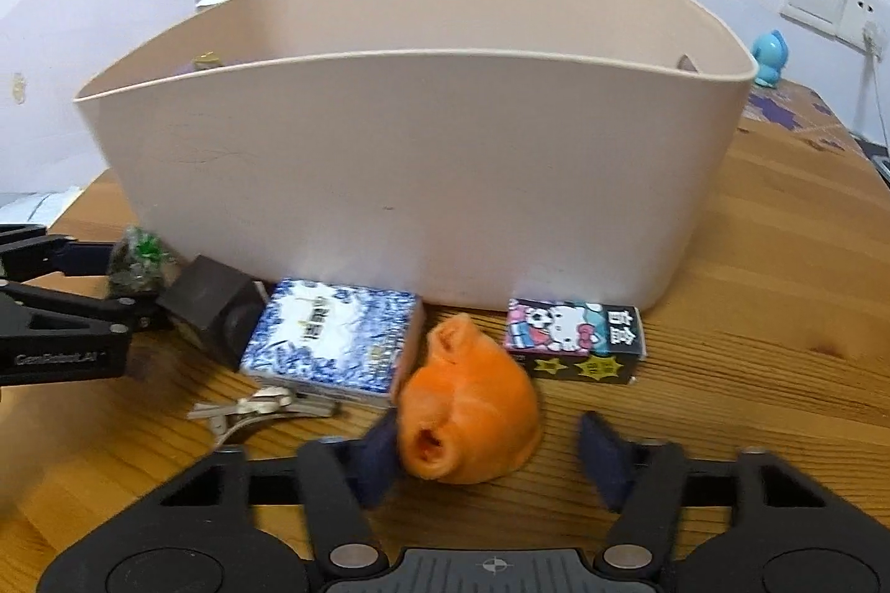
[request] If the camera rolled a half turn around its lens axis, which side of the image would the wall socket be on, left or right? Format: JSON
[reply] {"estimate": "left"}
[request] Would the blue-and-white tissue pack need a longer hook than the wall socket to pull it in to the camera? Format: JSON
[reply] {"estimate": "no"}
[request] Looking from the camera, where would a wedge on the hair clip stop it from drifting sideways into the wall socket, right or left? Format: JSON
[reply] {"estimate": "right"}
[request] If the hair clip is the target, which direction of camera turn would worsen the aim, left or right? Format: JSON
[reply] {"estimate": "right"}
